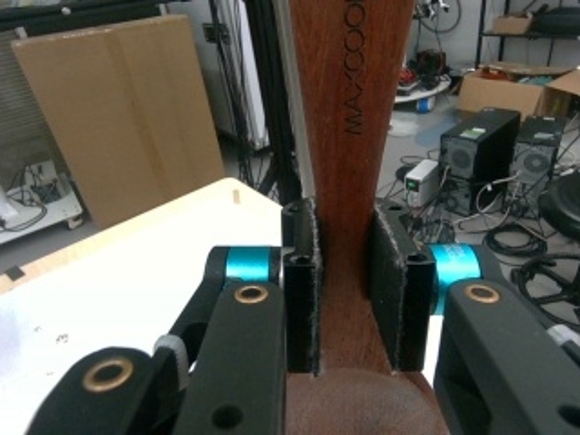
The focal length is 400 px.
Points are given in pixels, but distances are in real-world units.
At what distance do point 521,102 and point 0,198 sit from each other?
112.93 inches

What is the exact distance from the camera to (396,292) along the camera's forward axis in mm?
78

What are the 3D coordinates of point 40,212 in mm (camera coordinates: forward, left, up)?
(2061, 1288, 24)

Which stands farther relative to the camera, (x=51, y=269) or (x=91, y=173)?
(x=91, y=173)

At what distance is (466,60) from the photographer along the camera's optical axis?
3034 mm

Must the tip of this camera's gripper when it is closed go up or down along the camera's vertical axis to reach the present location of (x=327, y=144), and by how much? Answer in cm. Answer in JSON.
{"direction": "up", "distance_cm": 2.1}

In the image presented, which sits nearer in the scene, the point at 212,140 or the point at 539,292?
the point at 539,292

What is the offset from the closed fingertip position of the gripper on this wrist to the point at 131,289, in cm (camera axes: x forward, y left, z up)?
(48.1, 24.8, -10.1)

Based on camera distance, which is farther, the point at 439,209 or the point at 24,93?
the point at 24,93

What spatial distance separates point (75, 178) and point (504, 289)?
6.949 feet

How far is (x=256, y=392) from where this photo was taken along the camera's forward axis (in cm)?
4.8

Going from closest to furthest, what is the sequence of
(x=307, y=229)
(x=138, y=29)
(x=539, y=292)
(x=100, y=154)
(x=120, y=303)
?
1. (x=307, y=229)
2. (x=120, y=303)
3. (x=539, y=292)
4. (x=138, y=29)
5. (x=100, y=154)

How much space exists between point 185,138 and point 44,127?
3.068 feet

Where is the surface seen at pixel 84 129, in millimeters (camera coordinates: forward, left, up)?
(1820, 940, 403)

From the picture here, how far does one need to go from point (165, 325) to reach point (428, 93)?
9.118 ft

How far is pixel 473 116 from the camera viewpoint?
5.708 feet

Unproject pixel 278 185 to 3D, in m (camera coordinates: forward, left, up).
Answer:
(1.743, 0.051, 0.140)

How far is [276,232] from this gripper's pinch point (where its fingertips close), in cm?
55.4

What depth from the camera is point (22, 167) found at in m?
2.342

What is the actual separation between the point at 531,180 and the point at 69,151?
2010mm

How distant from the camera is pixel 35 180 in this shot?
2.193m

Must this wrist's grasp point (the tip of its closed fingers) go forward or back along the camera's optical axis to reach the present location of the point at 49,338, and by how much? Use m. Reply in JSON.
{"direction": "forward", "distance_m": 0.419}

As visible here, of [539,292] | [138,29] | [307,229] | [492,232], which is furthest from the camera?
[138,29]

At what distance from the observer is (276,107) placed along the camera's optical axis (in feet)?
5.044

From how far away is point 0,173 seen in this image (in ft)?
7.517

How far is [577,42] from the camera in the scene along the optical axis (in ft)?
8.024

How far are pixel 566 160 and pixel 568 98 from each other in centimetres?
46.4
